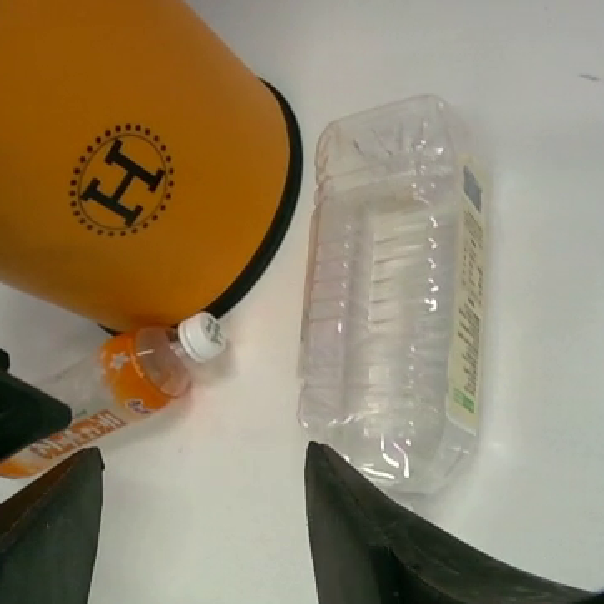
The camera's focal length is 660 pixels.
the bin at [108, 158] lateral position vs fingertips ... left by 6 cm
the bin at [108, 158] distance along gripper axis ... 23 cm
